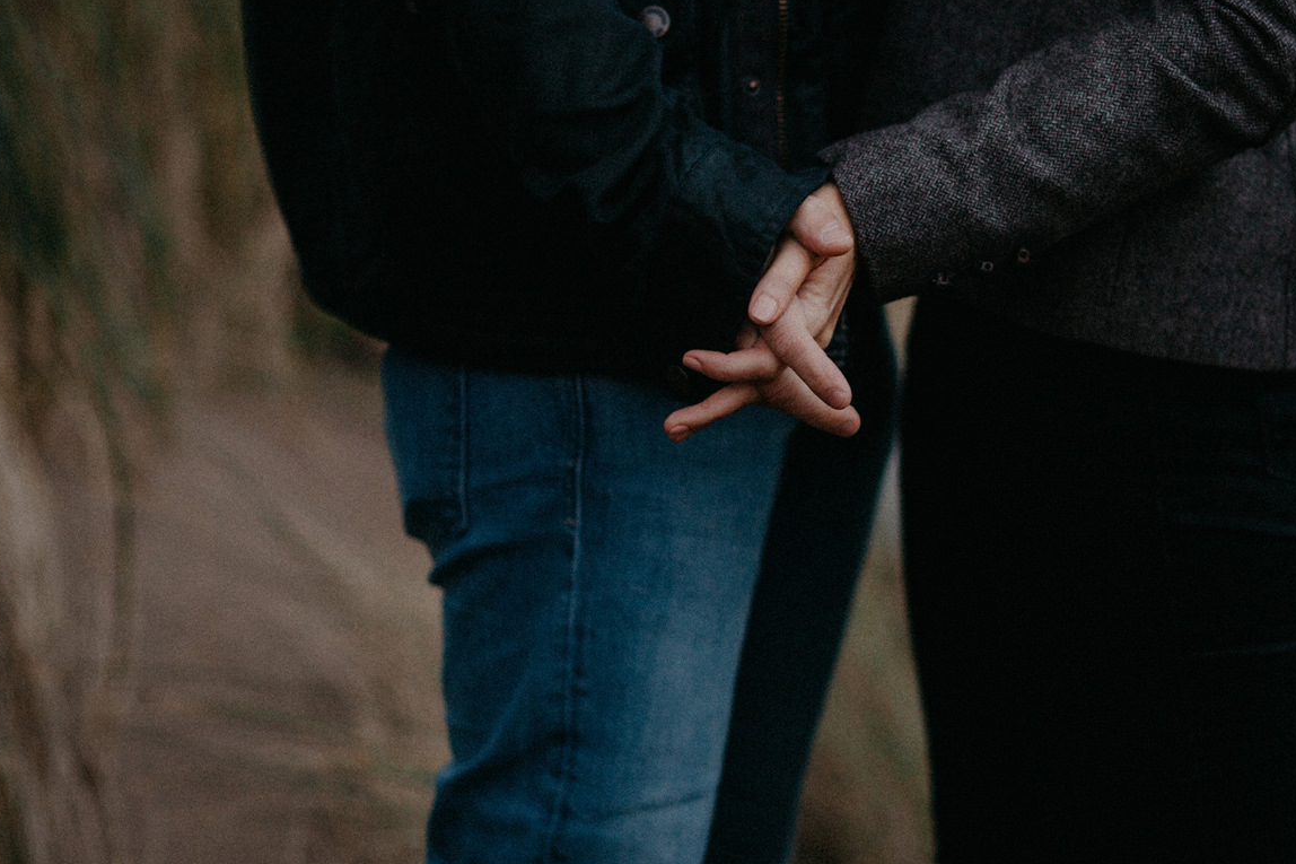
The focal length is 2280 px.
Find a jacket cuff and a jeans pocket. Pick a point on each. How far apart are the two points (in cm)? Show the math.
Jacket cuff: at (891, 210), depth ≈ 156.6 cm
Jeans pocket: at (427, 445), depth ≈ 167.4 cm
Difference in the image plane ≈ 37.9 cm
Depth difference = 167.4 − 156.6 = 10.8 cm
Total distance = √(difference in the image plane² + depth difference²) = √(37.9² + 10.8²) = 39.4 cm
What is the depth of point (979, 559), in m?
1.743
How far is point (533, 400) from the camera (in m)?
1.645
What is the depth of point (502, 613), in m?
1.649
